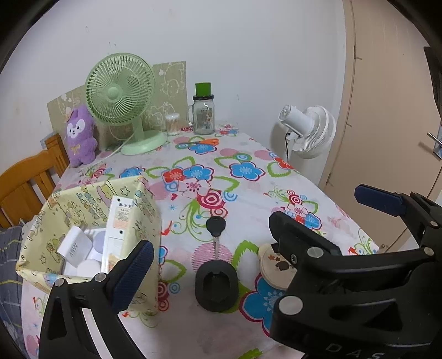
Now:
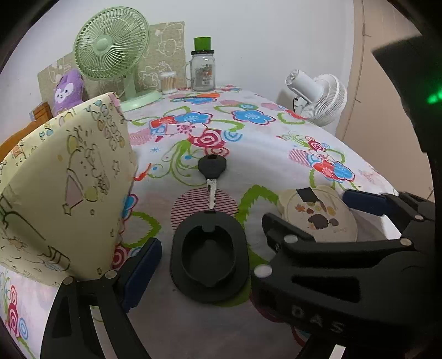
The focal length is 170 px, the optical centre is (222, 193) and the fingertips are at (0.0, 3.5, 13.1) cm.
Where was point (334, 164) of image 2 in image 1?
[306, 216]
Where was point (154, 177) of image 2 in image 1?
[176, 233]
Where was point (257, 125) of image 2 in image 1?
[249, 182]
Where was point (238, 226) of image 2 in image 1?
[233, 269]
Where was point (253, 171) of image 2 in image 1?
[243, 228]
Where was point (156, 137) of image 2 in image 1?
[171, 195]
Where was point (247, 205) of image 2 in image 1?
[239, 255]
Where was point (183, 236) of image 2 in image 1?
[202, 278]
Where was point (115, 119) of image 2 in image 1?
[149, 199]
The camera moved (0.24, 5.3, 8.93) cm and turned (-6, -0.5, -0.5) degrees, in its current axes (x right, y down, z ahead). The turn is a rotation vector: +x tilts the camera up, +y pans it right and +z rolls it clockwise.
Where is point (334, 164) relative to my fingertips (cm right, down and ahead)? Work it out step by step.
Same point in image 1: (306, 216)
Lens distortion: too large to triangulate
Depth: about 19.2 cm
Right of the camera: about 15.2 cm
Down from the camera: about -3.9 cm
From the fingertips = (right, down, depth) - fingertips = (15.2, -3.9, 19.2) - (0.0, 3.5, 13.1) = (15.2, -7.4, 6.1) cm
Would closing now pinch that exact spot? no
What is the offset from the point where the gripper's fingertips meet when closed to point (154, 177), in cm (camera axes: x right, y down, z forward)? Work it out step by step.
Same point in image 1: (176, 233)
Lens distortion: too large to triangulate
Depth: about 17.4 cm
Right of the camera: about -7.4 cm
Down from the camera: about -1.7 cm
From the fingertips = (right, down, depth) - fingertips = (-7.4, -1.7, 17.4) - (0.0, 3.5, 13.1) = (-7.4, -5.2, 4.3) cm
Would closing now pinch that exact spot? no
